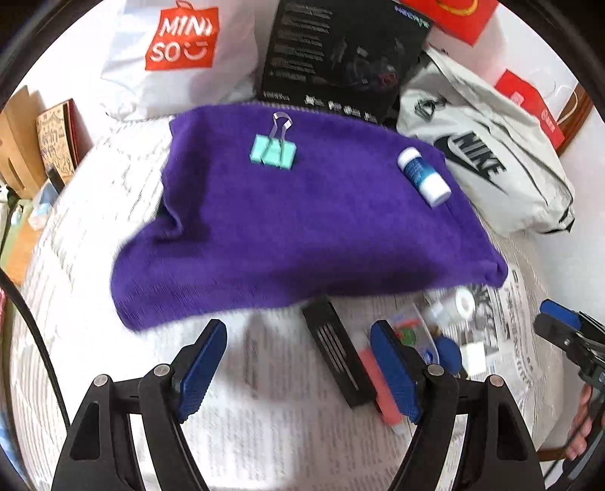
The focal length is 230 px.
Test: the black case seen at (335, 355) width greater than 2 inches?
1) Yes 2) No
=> 2) No
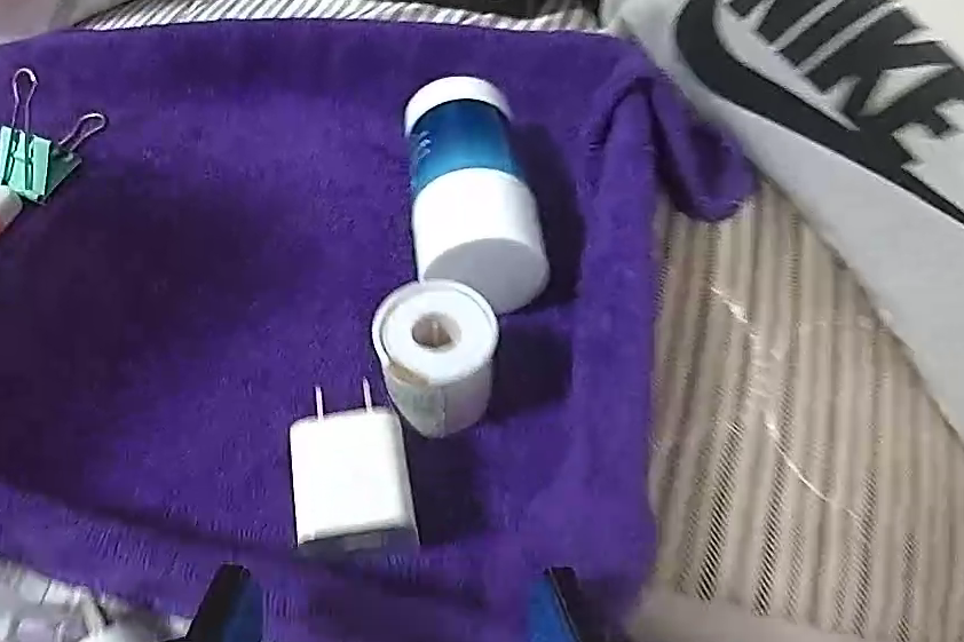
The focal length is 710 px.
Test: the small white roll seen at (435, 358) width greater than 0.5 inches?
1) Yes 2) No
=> 1) Yes
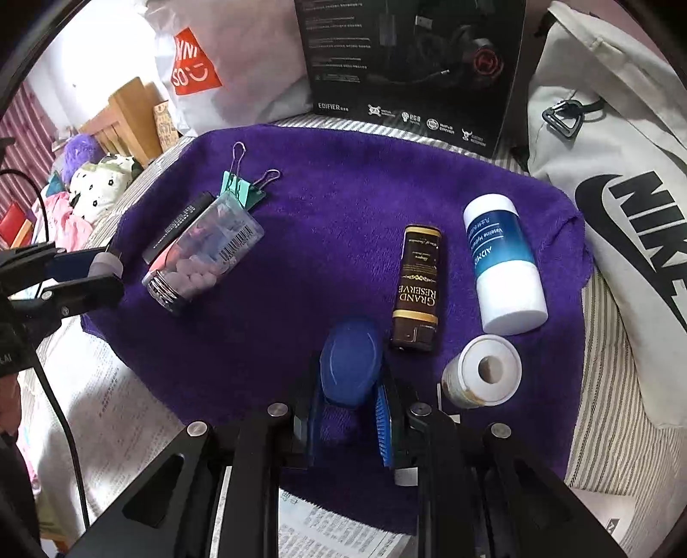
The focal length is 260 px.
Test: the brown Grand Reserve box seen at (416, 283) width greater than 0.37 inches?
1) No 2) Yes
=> 2) Yes
